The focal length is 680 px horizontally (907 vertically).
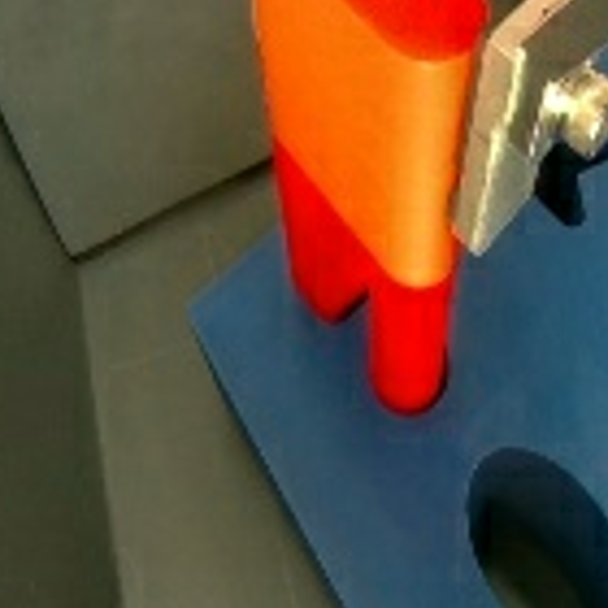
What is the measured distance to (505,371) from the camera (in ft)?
0.614

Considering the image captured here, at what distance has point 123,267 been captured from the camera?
29.4cm

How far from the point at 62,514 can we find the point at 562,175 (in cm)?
18.5

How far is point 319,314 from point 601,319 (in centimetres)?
8.1

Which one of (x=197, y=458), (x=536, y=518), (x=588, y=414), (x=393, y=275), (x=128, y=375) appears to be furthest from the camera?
(x=128, y=375)

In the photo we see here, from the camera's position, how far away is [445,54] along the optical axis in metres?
0.105

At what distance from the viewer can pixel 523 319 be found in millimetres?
193

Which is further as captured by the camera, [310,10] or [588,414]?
[588,414]

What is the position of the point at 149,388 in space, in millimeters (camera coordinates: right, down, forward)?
(-59, 24, 266)

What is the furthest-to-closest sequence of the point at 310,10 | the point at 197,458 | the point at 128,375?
the point at 128,375 → the point at 197,458 → the point at 310,10

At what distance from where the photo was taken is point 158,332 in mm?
276

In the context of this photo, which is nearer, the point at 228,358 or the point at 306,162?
the point at 306,162

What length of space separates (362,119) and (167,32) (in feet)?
0.611

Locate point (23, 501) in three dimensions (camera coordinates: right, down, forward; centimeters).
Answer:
(-8.4, 4.4, 21.2)

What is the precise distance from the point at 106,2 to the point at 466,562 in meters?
0.218

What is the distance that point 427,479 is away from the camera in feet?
0.585

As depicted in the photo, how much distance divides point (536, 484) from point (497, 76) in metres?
0.111

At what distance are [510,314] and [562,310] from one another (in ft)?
0.048

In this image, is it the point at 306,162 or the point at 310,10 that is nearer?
the point at 310,10

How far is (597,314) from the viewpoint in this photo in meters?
0.189

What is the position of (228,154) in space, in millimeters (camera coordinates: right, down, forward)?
(-33, -49, 297)

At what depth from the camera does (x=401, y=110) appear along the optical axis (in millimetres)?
112

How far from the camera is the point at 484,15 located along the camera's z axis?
108 mm
